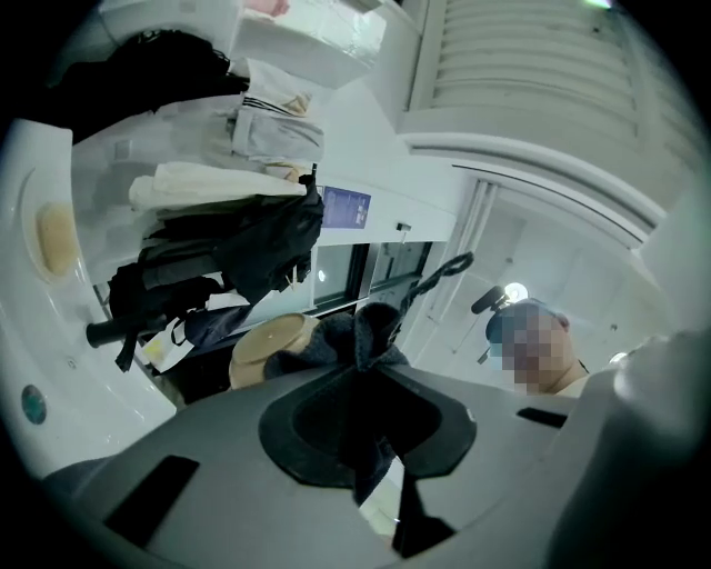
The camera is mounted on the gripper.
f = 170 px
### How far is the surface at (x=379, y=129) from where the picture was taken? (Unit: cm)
105.2 cm, roughly.

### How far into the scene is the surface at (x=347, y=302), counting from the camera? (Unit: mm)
It's roughly 2300 mm from the lens.

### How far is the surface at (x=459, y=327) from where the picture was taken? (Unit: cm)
It's 367.2 cm away.

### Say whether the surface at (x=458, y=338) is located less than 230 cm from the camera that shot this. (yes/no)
no

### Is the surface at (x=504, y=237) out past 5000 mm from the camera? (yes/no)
no

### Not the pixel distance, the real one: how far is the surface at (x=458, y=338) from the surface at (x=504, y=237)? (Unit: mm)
It comes to 2569 mm.

